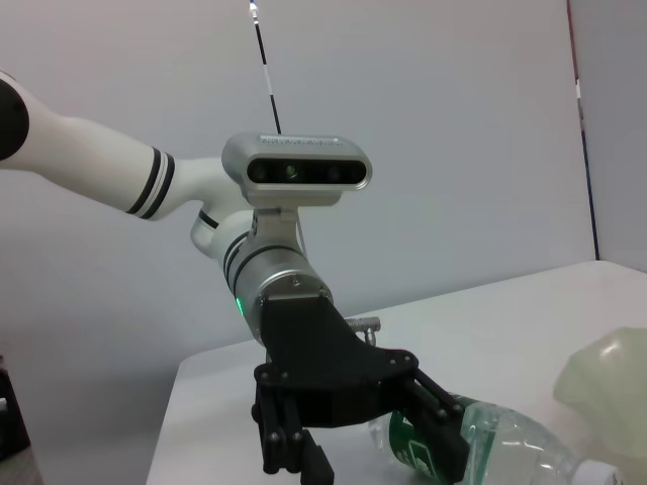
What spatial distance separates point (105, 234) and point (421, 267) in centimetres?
42.4

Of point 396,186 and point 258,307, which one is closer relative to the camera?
point 258,307

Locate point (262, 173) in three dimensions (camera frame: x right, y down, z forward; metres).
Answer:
(-0.042, -0.043, 0.375)

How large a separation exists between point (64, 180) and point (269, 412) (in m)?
0.241

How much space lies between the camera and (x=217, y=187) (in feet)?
1.583

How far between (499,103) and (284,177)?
0.527m

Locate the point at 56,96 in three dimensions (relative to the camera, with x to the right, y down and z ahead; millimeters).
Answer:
(-339, -182, 764)

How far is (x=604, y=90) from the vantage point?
77.3cm

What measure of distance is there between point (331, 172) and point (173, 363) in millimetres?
536

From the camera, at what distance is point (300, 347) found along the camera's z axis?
335mm

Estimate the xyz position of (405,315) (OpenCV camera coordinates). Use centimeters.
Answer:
(9.8, 9.4, 79.7)

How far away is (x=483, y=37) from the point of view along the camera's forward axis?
79.9cm

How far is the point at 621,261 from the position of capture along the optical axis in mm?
823

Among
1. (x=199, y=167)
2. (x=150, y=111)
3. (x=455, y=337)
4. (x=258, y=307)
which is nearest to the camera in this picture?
(x=258, y=307)

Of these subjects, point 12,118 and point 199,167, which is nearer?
point 12,118

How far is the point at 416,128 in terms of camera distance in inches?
32.17

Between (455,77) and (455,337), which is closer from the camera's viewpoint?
(455,337)

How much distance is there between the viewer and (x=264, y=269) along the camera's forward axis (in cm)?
40.6

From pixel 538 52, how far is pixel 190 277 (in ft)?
1.796

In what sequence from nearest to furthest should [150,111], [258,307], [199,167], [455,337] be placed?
1. [258,307]
2. [199,167]
3. [455,337]
4. [150,111]

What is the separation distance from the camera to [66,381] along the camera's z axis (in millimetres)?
815

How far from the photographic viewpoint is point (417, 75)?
31.58 inches

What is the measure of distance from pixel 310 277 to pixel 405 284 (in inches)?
18.80
